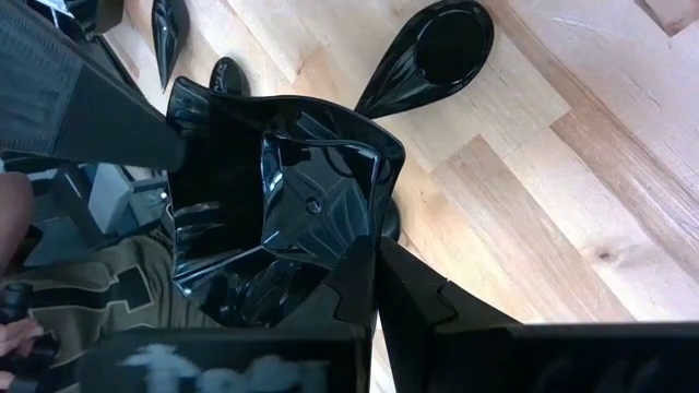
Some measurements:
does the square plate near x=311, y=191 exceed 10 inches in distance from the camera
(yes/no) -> no
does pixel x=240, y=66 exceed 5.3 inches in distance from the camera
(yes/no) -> yes
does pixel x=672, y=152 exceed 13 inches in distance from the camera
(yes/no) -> no
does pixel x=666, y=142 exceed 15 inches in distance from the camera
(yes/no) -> no
